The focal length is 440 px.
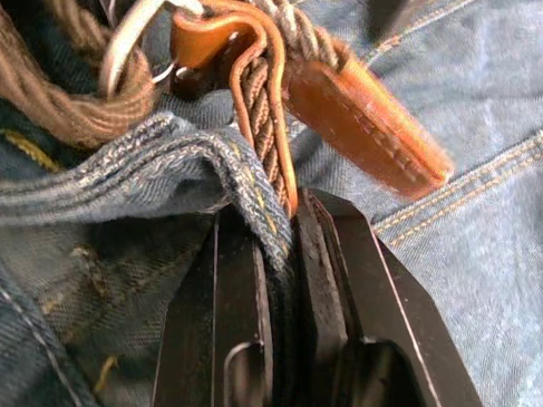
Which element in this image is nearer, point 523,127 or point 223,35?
point 223,35

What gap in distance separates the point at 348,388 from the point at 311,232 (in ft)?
0.082

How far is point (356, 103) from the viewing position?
0.086 metres

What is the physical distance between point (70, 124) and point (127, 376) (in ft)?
0.185

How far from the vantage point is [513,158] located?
0.525 ft

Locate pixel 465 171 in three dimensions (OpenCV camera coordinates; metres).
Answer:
(0.065, -0.011, 0.149)

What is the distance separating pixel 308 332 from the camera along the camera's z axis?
0.065 meters

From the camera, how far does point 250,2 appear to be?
0.269ft

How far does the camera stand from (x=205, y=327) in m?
0.061

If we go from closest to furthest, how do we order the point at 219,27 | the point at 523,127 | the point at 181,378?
the point at 181,378
the point at 219,27
the point at 523,127

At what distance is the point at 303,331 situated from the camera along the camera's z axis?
0.067 metres

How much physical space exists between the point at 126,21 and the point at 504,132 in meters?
0.143

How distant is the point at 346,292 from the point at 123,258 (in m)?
0.059

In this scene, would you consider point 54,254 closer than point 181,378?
No

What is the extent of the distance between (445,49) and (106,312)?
0.487ft

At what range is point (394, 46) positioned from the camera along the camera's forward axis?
0.161 m

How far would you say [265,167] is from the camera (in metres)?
0.081

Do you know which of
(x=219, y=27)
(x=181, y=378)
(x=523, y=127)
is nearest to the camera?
(x=181, y=378)

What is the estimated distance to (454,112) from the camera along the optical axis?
16.0 centimetres

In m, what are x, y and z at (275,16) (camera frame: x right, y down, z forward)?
(0.001, -0.036, 0.083)

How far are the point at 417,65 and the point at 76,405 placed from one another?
14.9cm

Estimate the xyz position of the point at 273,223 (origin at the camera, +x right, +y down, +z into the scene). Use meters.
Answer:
(0.000, 0.003, 0.074)

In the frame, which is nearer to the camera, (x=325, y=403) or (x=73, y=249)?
(x=325, y=403)
